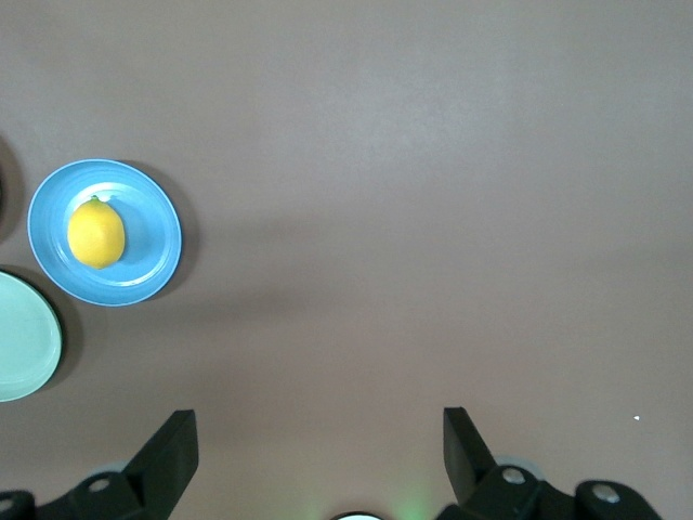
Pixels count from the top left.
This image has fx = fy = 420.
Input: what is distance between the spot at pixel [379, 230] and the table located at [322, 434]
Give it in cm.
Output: 33.9
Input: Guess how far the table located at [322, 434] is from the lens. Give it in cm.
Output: 66.5
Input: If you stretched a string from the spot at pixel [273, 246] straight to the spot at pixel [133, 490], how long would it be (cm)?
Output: 49.7
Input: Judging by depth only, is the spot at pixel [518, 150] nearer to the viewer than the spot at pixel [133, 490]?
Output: Nope.
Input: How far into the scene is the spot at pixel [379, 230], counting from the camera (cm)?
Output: 59.6
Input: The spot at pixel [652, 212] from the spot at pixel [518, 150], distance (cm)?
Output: 22.6
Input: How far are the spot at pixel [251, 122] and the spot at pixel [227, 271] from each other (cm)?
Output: 20.8
